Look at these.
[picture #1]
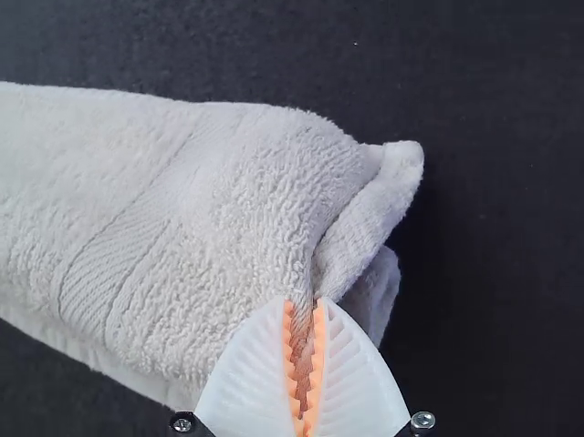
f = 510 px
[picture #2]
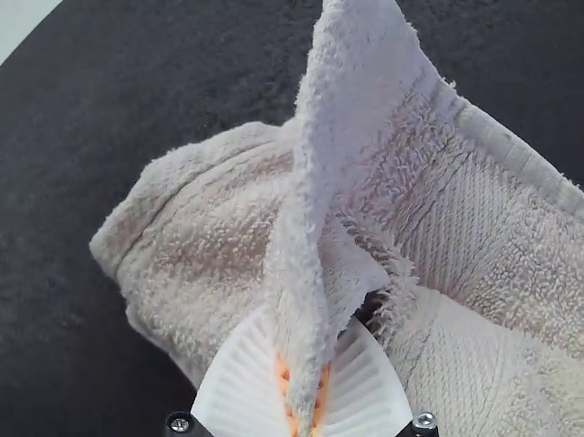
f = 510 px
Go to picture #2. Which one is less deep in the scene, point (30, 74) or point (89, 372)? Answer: point (89, 372)
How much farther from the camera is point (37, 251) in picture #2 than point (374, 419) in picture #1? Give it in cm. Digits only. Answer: 11.6
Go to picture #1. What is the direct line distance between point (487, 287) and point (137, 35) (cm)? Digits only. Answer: 20.4
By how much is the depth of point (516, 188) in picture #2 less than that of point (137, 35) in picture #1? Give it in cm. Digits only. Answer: 7.3
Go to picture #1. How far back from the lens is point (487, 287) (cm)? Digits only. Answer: 15.9
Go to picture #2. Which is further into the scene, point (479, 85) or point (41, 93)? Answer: point (41, 93)
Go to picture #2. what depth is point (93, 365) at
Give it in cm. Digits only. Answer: 18.3
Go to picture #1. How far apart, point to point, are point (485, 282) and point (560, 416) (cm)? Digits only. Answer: 5.8
